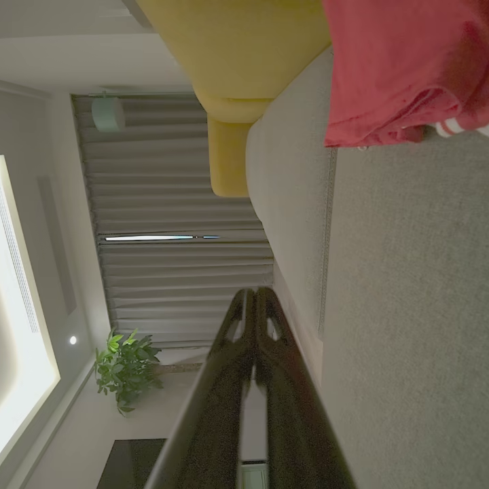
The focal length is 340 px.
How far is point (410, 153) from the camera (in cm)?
20.9
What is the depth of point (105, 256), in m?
3.787
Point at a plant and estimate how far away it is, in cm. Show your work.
Location: (125, 362)
Opposite edges: (98, 392), (154, 347)
Size in pixels = √((154 - 98)² + (392 - 347)²) = 72 px
True size ≈ 70.3 cm
Depth = focal length · true size / size in pixels = 340 · 70.3 / 72 = 332.0 cm
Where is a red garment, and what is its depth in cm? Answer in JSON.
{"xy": [458, 60], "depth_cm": 12.3}
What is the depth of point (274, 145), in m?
0.957
